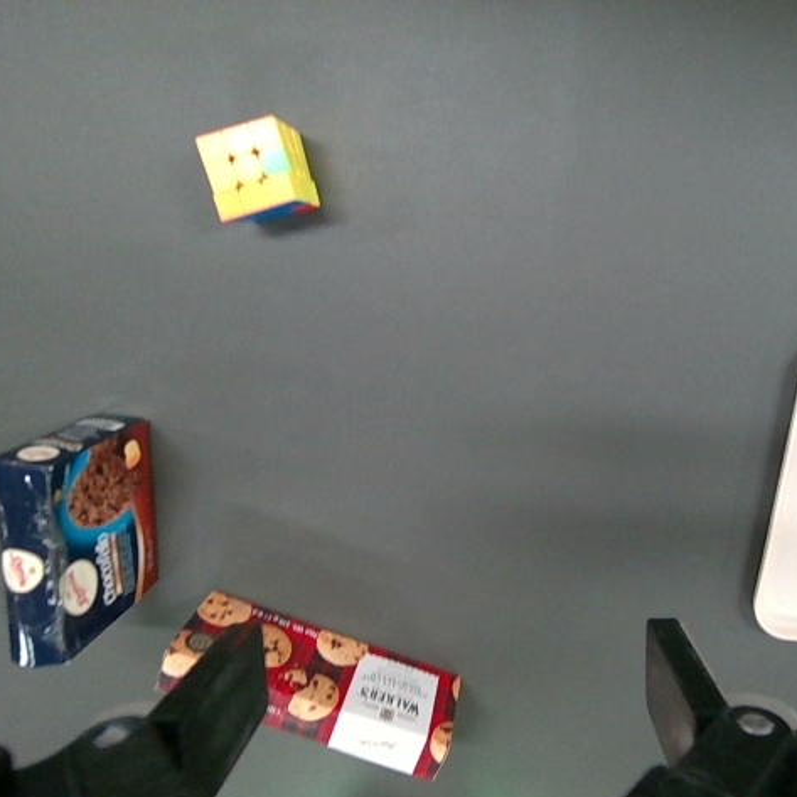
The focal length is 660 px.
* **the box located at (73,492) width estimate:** 12 cm.
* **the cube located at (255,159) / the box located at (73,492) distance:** 28 cm.
